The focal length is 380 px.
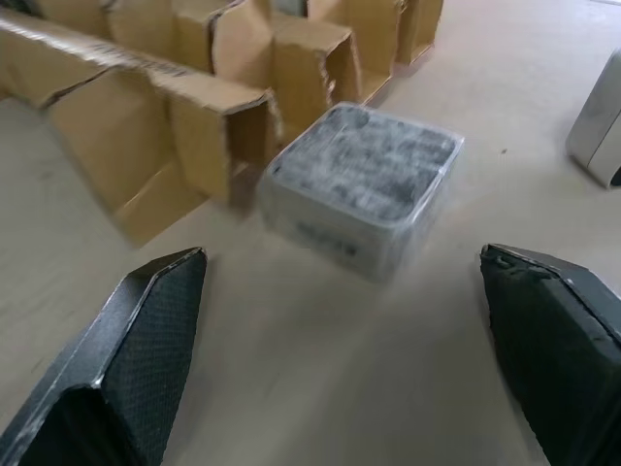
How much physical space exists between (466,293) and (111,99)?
0.10 m

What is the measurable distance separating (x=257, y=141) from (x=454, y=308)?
0.231 feet

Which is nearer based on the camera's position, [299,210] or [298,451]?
[298,451]

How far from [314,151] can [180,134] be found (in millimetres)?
37

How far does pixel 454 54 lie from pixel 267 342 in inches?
6.61

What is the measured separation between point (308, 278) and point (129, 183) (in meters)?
0.06

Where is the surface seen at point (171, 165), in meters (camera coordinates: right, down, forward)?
(-0.039, -0.018, 0.110)

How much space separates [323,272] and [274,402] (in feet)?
0.12

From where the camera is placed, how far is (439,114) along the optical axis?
0.501 feet

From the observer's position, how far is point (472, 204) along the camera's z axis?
120 millimetres

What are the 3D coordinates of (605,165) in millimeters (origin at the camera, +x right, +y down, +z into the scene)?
(93, -19, 119)

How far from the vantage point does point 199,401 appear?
0.08 metres

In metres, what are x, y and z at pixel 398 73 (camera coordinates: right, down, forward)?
(0.042, -0.072, 0.177)

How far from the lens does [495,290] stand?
90 mm

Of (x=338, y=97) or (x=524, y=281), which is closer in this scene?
(x=524, y=281)

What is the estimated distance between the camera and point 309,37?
0.403ft

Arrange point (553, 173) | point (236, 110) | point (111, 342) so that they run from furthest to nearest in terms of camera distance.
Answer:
point (553, 173)
point (236, 110)
point (111, 342)

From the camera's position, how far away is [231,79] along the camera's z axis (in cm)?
11.4

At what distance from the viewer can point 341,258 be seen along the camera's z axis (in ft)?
0.34

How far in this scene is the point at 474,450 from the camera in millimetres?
74

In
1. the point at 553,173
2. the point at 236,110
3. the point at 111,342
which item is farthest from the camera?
the point at 553,173

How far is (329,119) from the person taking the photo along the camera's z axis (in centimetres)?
11.3

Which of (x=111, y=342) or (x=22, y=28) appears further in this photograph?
(x=22, y=28)
